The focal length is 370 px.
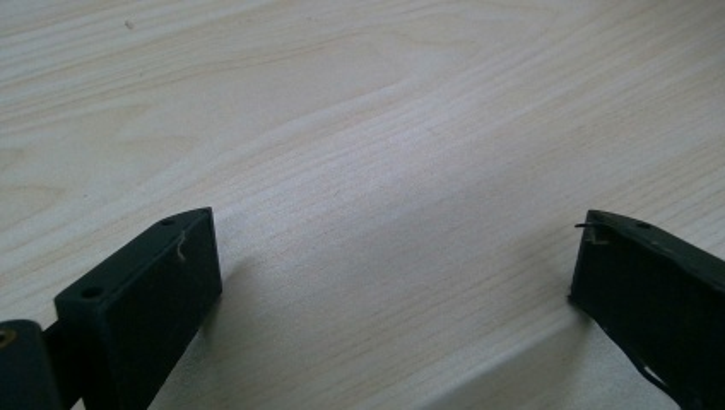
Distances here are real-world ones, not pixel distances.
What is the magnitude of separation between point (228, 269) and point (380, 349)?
4.8 cm

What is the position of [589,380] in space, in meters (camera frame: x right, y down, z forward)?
(0.059, 0.046, 0.096)

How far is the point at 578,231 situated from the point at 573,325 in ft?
0.093

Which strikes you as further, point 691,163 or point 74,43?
point 74,43

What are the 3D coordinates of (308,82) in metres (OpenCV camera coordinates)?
(-0.020, -0.044, 0.134)

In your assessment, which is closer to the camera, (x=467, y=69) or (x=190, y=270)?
(x=190, y=270)

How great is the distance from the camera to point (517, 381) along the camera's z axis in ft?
0.315

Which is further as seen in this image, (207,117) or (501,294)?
(207,117)

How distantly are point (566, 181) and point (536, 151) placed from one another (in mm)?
14

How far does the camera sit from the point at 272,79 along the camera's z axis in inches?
5.30

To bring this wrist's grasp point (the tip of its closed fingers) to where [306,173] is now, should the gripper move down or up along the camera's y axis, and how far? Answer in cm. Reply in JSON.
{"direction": "up", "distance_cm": 1.8}

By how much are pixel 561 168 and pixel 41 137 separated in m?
0.173

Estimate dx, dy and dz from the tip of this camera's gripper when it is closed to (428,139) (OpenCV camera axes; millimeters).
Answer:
(12, -29, 10)

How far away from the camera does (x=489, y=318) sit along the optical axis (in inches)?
3.99

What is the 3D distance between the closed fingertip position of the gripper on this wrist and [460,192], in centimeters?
2.4

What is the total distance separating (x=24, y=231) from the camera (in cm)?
11.0

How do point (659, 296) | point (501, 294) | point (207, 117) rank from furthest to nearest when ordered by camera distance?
point (207, 117) → point (501, 294) → point (659, 296)

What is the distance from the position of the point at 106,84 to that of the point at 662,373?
17.6cm

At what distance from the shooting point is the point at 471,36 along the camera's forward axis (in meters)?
0.143

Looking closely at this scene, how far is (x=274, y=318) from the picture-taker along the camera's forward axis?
0.101 meters

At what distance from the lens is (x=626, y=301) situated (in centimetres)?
6.7

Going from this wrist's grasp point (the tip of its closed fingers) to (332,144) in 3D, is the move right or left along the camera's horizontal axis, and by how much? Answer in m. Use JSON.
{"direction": "left", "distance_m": 0.020}

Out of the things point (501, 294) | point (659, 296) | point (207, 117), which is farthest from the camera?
point (207, 117)

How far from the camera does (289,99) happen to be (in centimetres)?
13.1

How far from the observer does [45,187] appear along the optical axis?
11.6 centimetres

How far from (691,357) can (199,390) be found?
102 millimetres

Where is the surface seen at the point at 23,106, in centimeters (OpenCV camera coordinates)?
(-12.0, -3.5, 13.0)
